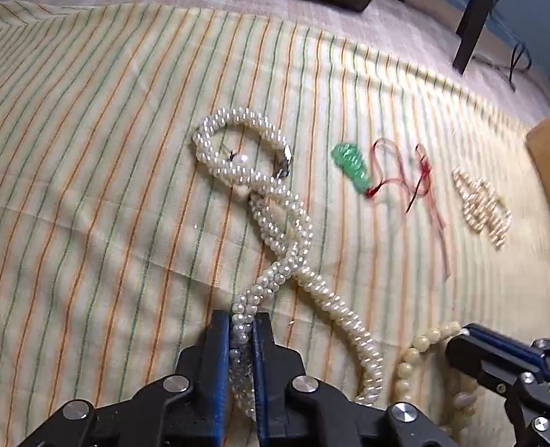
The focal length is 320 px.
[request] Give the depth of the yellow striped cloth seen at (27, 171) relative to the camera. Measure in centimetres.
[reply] 11.8 cm
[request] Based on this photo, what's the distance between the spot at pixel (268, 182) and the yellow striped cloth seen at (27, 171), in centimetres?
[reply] 11.5 cm
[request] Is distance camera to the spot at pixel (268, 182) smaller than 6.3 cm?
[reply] no
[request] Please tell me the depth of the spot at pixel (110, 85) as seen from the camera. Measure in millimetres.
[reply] 147 mm
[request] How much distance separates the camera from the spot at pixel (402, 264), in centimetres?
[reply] 15.7 cm
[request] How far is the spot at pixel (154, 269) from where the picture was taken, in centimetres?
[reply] 12.2 cm
